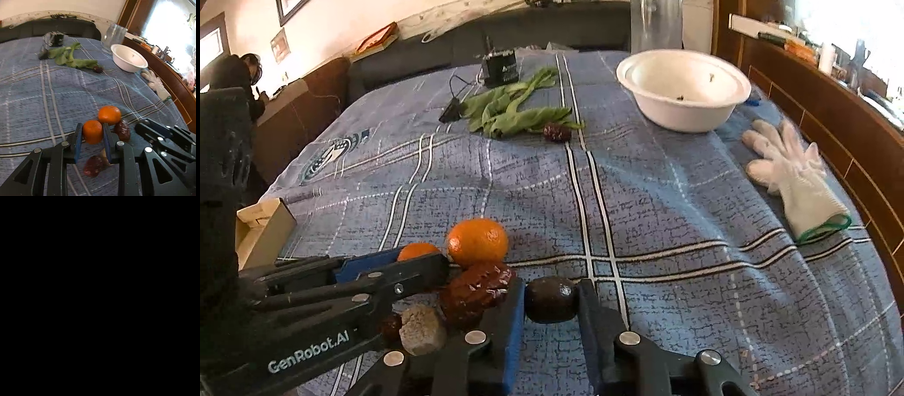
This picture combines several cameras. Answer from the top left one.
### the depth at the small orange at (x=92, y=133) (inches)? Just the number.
4.2

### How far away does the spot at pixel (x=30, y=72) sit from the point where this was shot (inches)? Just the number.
6.3

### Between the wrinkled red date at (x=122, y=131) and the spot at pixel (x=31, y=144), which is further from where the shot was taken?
wrinkled red date at (x=122, y=131)

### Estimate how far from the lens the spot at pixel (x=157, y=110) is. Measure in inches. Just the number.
8.3

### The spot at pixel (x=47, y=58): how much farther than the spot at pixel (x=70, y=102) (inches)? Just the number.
2.9

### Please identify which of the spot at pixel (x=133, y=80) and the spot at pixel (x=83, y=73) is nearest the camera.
spot at pixel (x=83, y=73)

